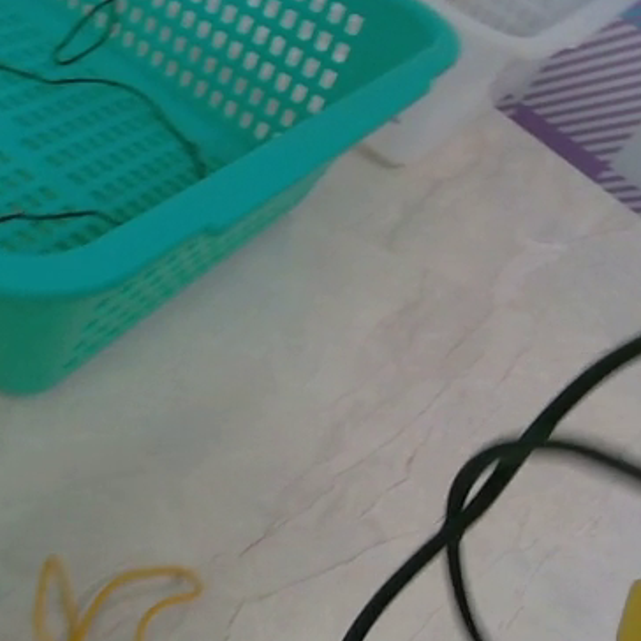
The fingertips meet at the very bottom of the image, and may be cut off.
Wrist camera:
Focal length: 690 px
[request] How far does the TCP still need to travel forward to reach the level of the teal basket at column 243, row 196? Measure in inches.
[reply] 4.8
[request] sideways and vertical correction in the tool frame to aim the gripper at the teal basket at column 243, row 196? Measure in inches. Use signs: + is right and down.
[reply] -0.3, -1.1
